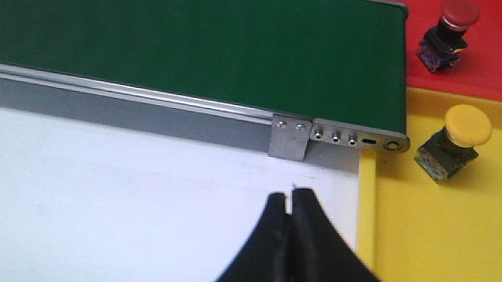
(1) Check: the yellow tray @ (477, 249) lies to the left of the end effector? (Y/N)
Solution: N.
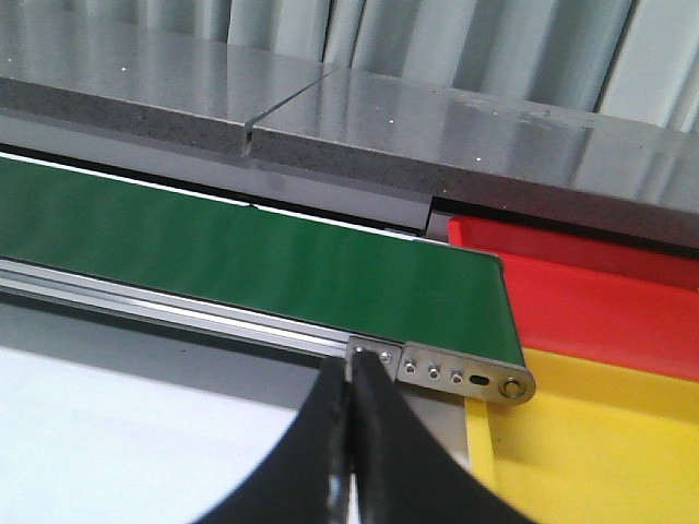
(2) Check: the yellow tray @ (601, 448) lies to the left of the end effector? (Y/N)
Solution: N.
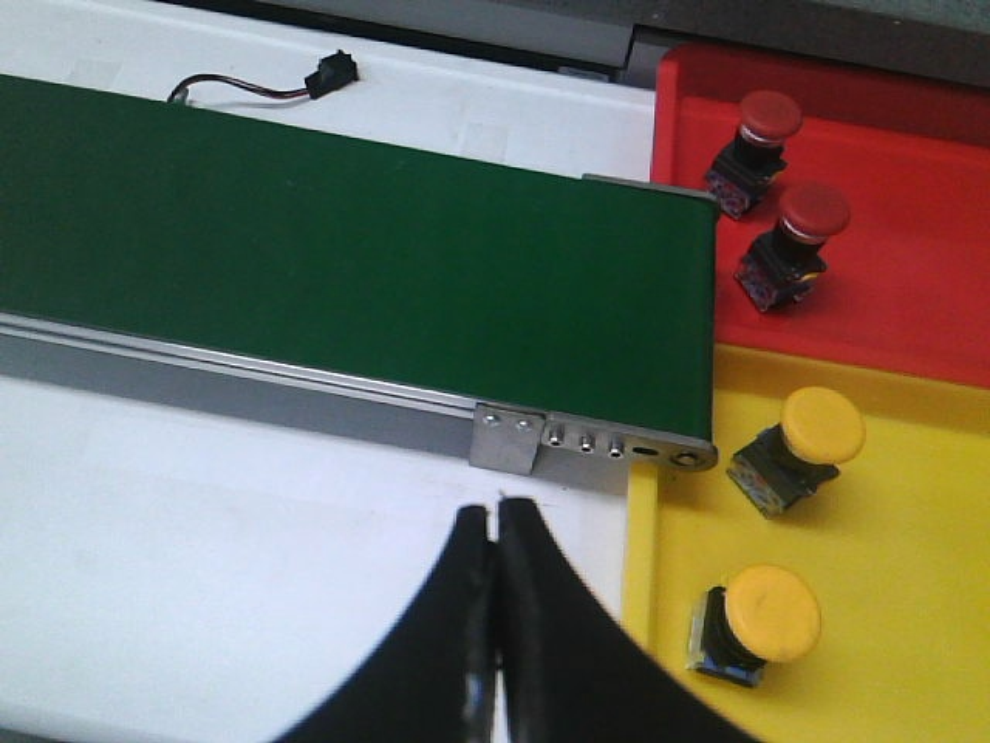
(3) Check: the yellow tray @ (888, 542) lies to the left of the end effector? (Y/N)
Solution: N.
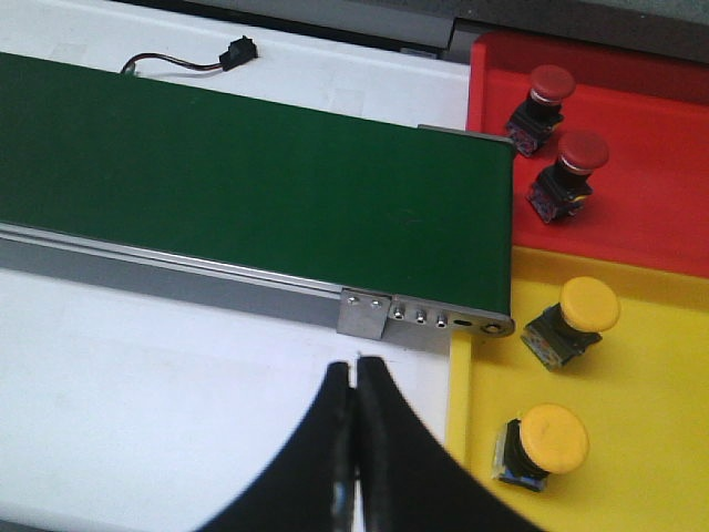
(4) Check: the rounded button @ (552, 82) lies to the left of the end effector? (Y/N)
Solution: N.
